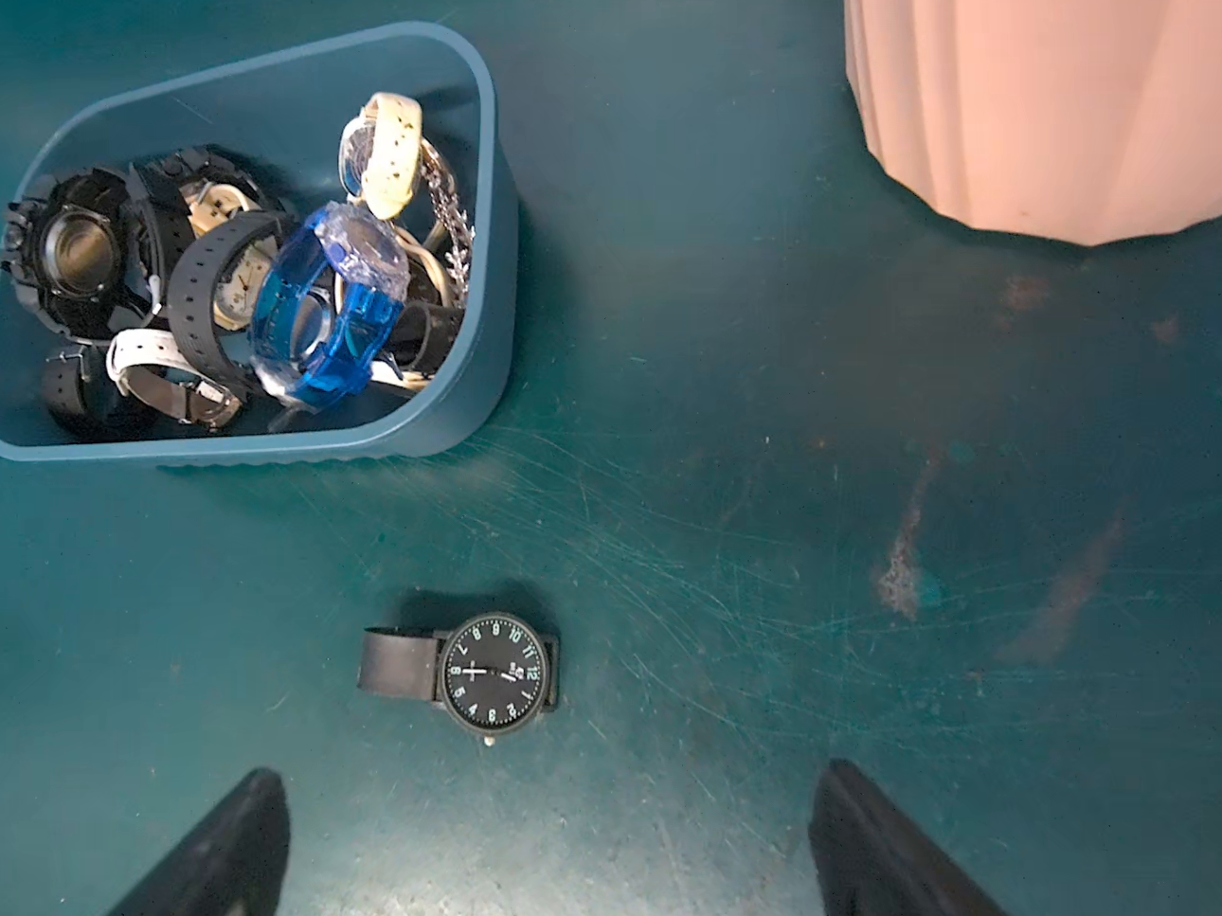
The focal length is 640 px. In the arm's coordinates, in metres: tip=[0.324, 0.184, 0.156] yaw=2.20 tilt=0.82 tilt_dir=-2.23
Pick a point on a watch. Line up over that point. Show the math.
Watch: at (480, 673)
Where the gripper would land: (649, 739)
Offset right in the image ~ -0.058 m
Offset up in the image ~ 0.021 m
Image right, in the arm's axes = (cos(yaw), sin(yaw)) = (cos(2.20), sin(2.20)) = (-0.589, 0.808)
Image up, in the arm's axes = (-sin(yaw), cos(yaw)) = (-0.808, -0.589)
Move = offset right * image right + offset up * image up = -0.058 * (-0.589, 0.808) + 0.021 * (-0.808, -0.589) = (0.017, -0.059) m
Goal = tip + move = (0.324, 0.184) + (0.017, -0.059) = (0.341, 0.125) m
Length of the move = sqrt(0.017**2 + (-0.059)**2) = 0.061 m
Lined up already (within 0.02 m)? 0.061 >= 0.02, so no
